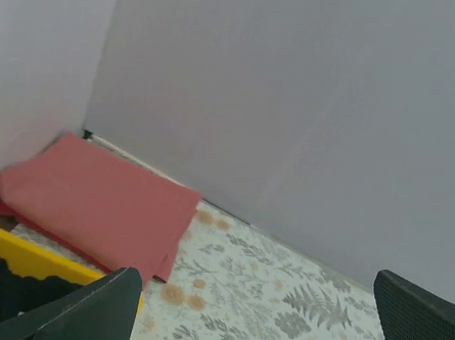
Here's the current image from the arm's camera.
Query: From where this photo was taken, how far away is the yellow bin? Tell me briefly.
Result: Depth: 19.4 in.
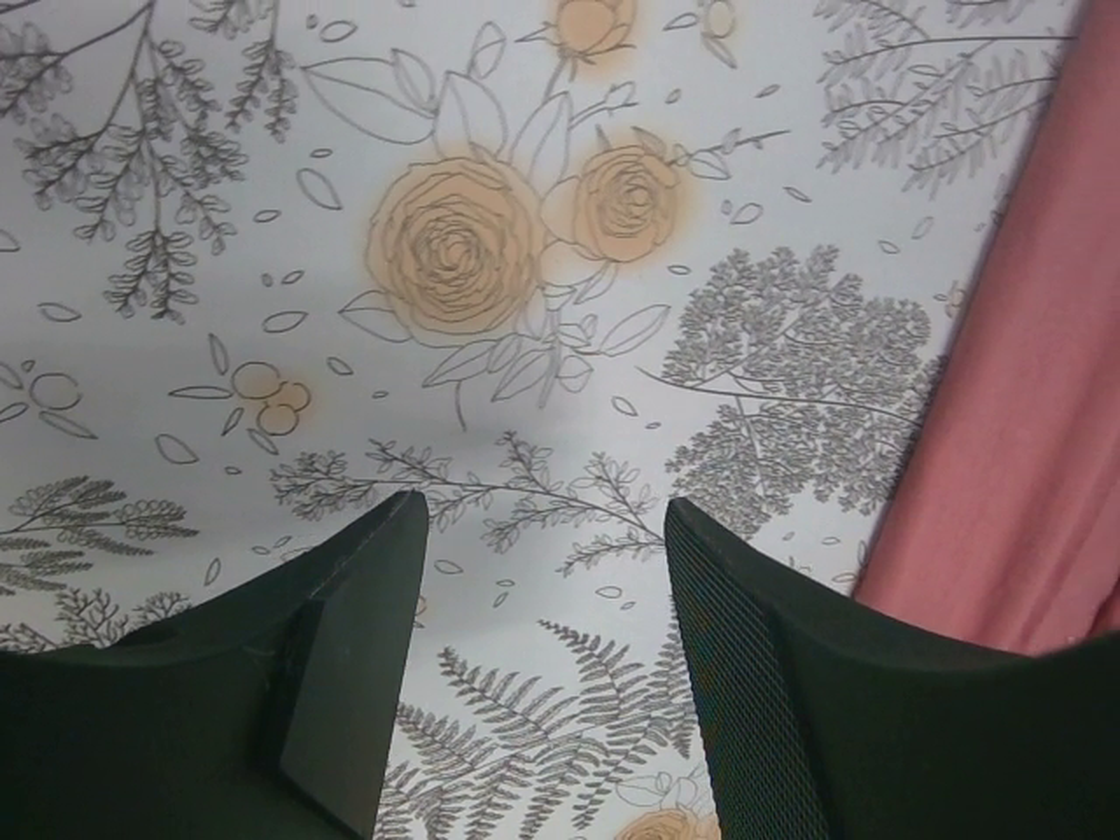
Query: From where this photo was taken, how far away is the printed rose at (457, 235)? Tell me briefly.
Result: Depth: 5.8 in.
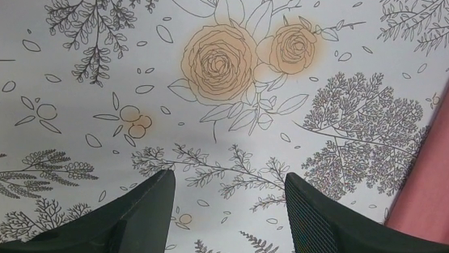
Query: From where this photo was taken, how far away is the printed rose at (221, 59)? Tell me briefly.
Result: Depth: 6.3 in.
